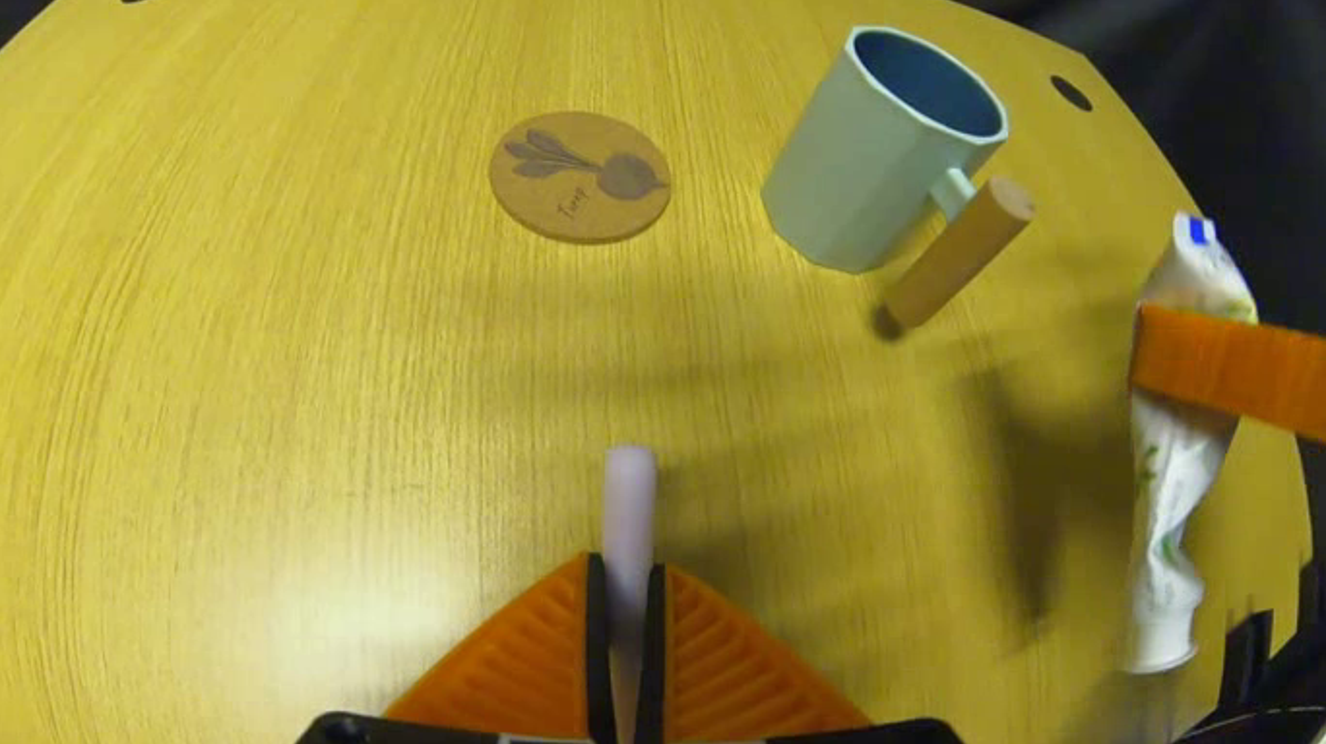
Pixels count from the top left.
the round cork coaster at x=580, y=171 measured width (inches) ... 3.2
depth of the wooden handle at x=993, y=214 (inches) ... 6.9
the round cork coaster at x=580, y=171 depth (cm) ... 27.1
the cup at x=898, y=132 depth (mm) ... 200
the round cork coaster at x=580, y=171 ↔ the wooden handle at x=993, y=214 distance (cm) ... 17.5
